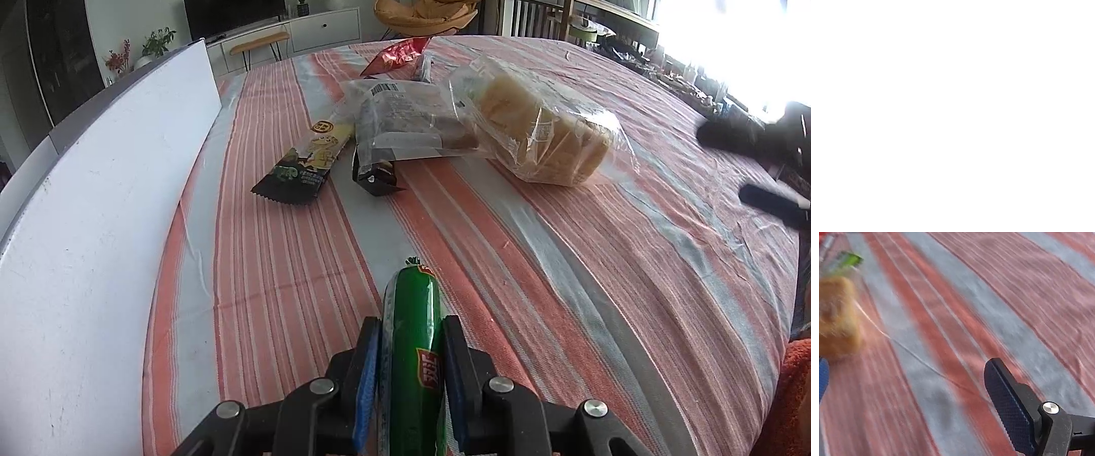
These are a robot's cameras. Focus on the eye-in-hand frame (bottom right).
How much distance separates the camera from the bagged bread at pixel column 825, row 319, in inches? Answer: 6.8 in.
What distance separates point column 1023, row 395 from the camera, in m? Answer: 0.090 m.
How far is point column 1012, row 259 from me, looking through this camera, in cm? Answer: 23.7 cm.
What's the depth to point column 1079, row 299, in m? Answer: 0.193 m.
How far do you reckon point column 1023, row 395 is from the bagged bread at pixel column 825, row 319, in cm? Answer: 16.5 cm.
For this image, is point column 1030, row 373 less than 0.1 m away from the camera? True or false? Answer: False.
